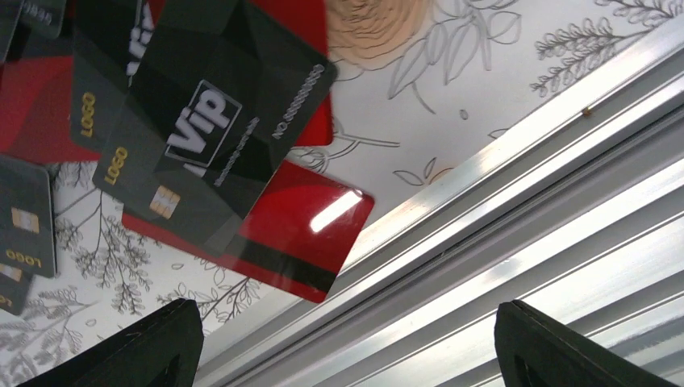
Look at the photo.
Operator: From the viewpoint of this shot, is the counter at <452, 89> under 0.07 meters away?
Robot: no
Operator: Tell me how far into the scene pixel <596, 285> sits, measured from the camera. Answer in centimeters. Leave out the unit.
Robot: 12.4
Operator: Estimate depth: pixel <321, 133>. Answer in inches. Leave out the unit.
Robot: 4.5
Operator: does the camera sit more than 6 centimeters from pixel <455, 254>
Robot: yes
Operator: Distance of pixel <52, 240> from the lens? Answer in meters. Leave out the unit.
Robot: 0.143
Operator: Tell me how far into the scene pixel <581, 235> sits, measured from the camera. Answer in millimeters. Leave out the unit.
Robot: 118
